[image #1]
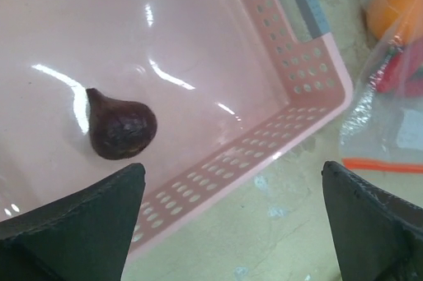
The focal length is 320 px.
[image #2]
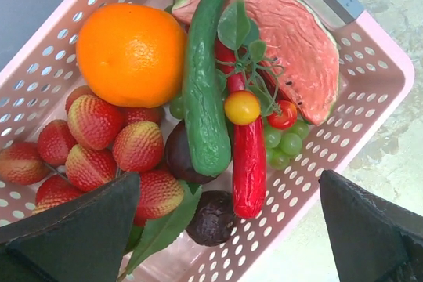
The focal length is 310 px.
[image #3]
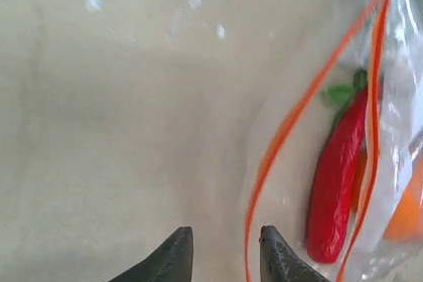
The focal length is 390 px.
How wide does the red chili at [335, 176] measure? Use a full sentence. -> The true width of the red chili at [335, 176] is 2.9 cm.
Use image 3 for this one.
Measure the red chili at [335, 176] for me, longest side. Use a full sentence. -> At its longest, the red chili at [335, 176] measures roughly 11.6 cm.
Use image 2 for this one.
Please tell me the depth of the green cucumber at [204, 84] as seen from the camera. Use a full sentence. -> From the look of it, the green cucumber at [204, 84] is 19.4 cm from the camera.
